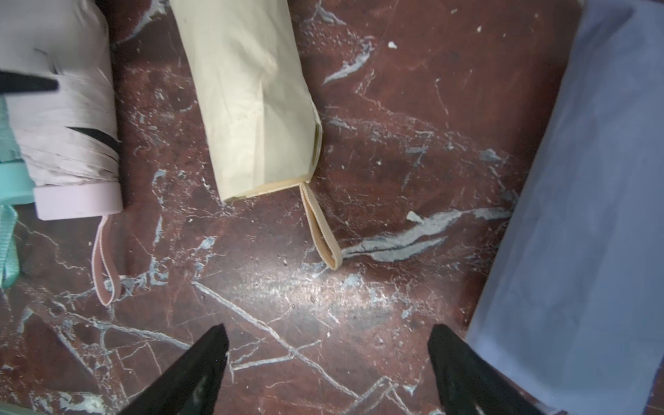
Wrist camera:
**For a loop over y counting up from 0 in top-left-origin pixel coordinates, which is reached first, the beige sleeve at (251,101) or the lilac sleeve at (582,215)?**
The beige sleeve.

**If the screen darkens row by row starting at the top, which of the beige sleeve at (251,101) or the lilac sleeve at (582,215) goes dark first?**
The beige sleeve.

**In a mirror-image copy of the picture, is the lilac sleeve at (582,215) farther right than the beige sleeve at (251,101)?**
No.

**A point further along the ray from the beige sleeve at (251,101) past the lilac sleeve at (582,215) lies on which side of the lilac sleeve at (582,215), right or left?**
Right.

